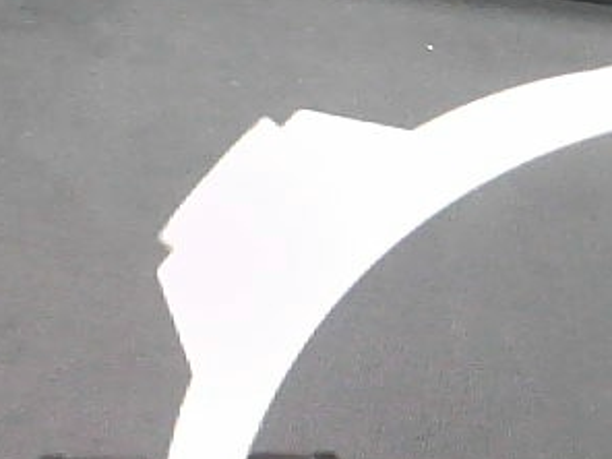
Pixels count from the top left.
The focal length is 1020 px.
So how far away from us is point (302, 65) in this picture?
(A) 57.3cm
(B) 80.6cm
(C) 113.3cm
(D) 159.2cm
B

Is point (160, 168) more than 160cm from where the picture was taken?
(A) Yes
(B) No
B

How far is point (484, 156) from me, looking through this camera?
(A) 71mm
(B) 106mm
B

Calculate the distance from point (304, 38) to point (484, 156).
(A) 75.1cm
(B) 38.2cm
A

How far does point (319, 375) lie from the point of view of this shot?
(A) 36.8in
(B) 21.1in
B

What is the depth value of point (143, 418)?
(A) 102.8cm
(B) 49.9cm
B

